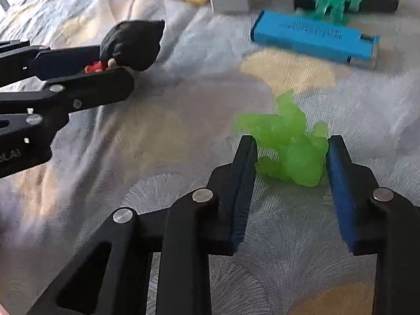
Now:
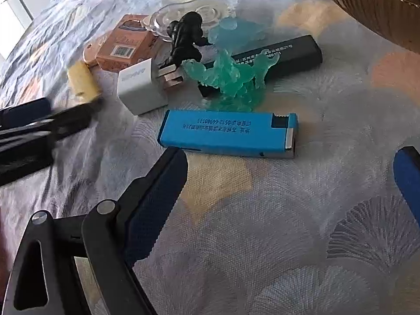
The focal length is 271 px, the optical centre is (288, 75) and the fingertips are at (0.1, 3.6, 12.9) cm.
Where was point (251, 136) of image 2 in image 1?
[343, 42]
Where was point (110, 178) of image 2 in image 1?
[185, 59]
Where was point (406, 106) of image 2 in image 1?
out of view
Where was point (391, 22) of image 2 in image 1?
out of view
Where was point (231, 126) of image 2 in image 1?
[326, 32]
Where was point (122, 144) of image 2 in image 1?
[203, 34]
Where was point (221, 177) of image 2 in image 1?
[307, 73]
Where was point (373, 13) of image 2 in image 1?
out of view
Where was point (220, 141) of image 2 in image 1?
[314, 41]
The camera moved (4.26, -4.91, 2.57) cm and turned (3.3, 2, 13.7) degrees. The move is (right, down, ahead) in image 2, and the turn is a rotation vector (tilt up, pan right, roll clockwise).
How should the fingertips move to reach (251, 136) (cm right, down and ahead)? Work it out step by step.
Same point in image 1: (343, 42)
Lens distortion: small
Without the rotation = (343, 42) rotated by (-3.3, -2, -13.7) degrees = (326, 47)
Parallax in y = 47 - 136 = -89 px
Pixels from centre = 47 - 75 = -28 px
Depth = (focal length * move down - pixels from centre * move ahead) / parallax = (271 * (-4.91) - (-28) * 2.57) / (-89) = (-1330.61 - (-71.96)) / (-89) = -1258.65 / (-89) = 14.1 cm
Right of the camera = (x - centre x) * depth / focal length = (251 - 288) * 14.1 / 271 = -1.9 cm
Down from the camera = (y - centre y) * depth / focal length = (136 - 75) * 14.1 / 271 = 3.2 cm
Offset = (right, down, depth) - fingertips = (-1.9, 3.2, 14.1) - (0.1, 3.6, 12.9) = (-2.0, -0.4, 1.2) cm
Would closing now pinch that exact spot? maybe
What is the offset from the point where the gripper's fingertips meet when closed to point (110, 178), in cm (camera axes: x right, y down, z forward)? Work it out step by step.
Same point in image 1: (185, 59)
Lens distortion: too large to triangulate
Depth ≈ 13.7 cm
Right of the camera ≈ -11.5 cm
Down from the camera ≈ 6.6 cm
Offset = (right, down, depth) - fingertips = (-11.5, 6.6, 13.7) - (0.1, 3.6, 12.9) = (-11.6, 3.0, 0.8) cm
Would closing now pinch that exact spot? no
